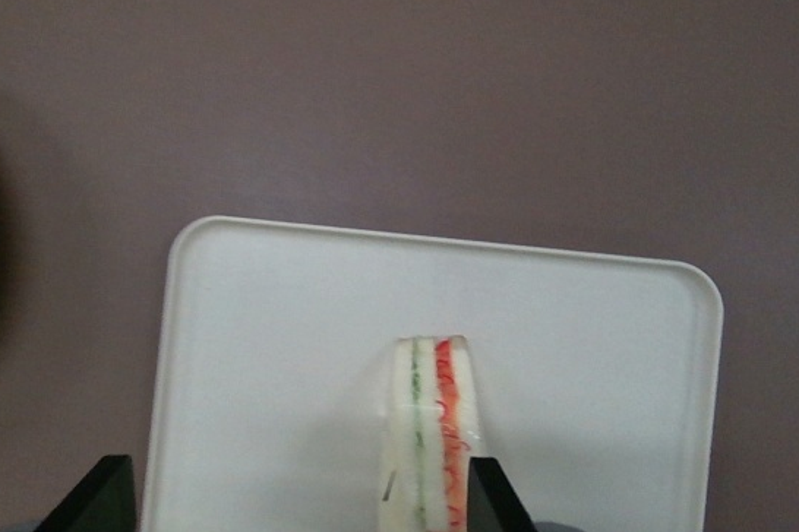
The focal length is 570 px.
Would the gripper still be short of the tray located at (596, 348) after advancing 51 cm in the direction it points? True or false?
false
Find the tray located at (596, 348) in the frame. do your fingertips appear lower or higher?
The fingertips are lower in the frame.
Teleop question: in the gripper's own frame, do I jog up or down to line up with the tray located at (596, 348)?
You'd move down.
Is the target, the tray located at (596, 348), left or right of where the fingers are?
For the tray located at (596, 348), it's right.
